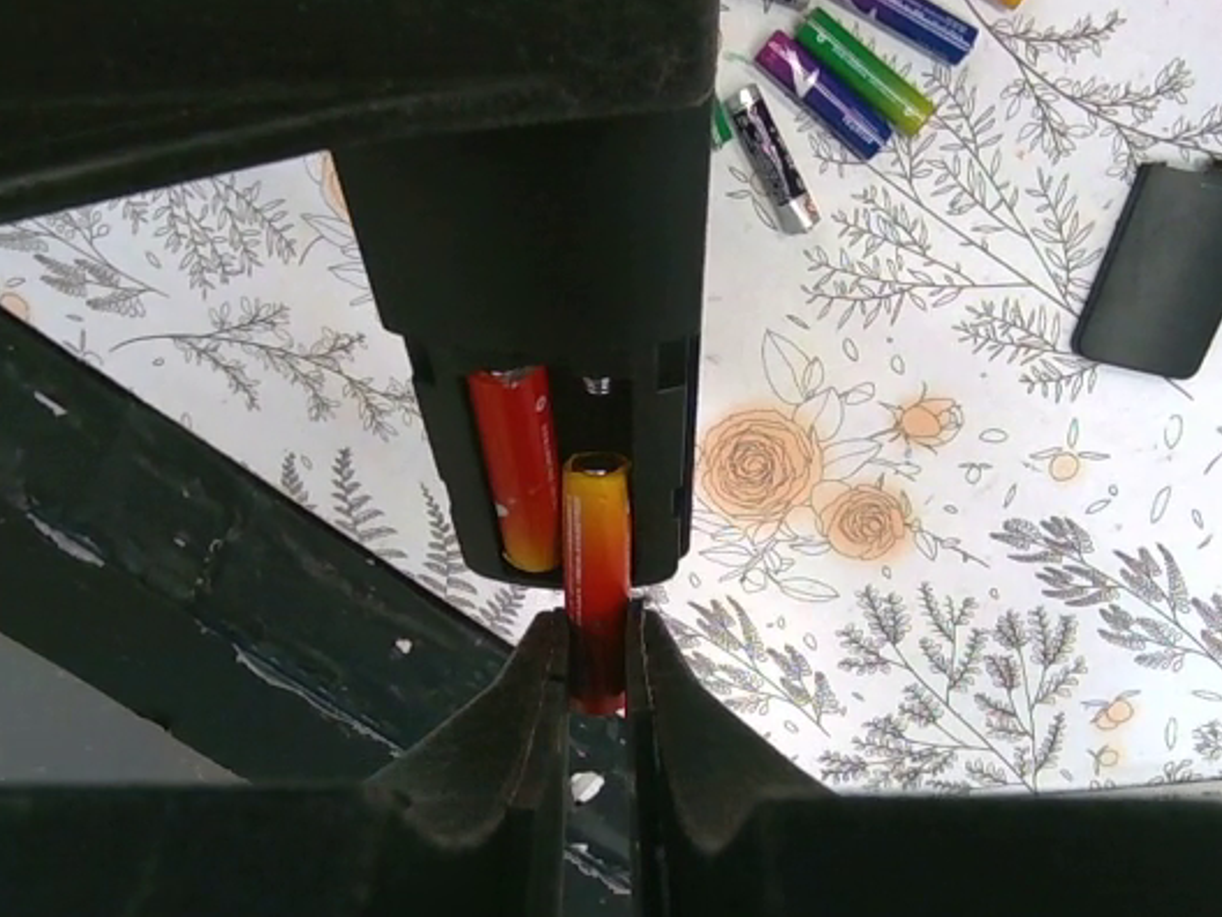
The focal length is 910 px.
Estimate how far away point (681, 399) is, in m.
0.116
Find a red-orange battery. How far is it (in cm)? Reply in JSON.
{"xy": [512, 401], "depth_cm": 11.5}
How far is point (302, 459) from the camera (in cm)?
31.1
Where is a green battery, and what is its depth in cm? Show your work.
Location: (822, 35)
Endpoints: (804, 21), (921, 122)
Size in the image = √((921 - 804)² + (122 - 21)²) = 155 px
Real size ≈ 4.2 cm
Distance = focal length · real size / size in the image = 910 · 4.2 / 155 = 24.7 cm
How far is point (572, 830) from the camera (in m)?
0.369
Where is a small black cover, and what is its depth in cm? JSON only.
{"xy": [1188, 237], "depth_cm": 25.6}
